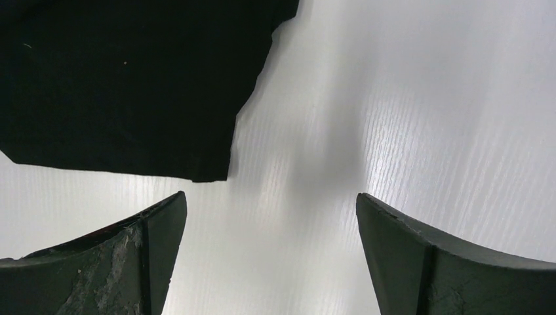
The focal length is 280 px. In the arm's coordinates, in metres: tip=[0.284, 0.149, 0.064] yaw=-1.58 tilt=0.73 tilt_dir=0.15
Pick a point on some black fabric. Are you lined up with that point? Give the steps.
Black fabric: at (130, 72)
Where the gripper would land, going straight down: (281, 178)
Gap right in the picture ≈ -0.104 m
Gap up in the picture ≈ 0.072 m
Picture right, in the arm's axes = (cos(yaw), sin(yaw)) = (cos(-1.58), sin(-1.58)) = (-0.009, -1.000)
Picture up, in the arm's axes = (-sin(yaw), cos(yaw)) = (1.000, -0.009)
Move = gap right × picture right + gap up × picture up = -0.104 × (-0.009, -1.000) + 0.072 × (1.000, -0.009) = (0.073, 0.103) m
Target = tip + move = (0.284, 0.149) + (0.073, 0.103) = (0.357, 0.252) m
Distance to move = √(0.073² + 0.103²) = 0.126 m
Lined up (within 0.02 m)? 0.126 ≥ 0.02, so no
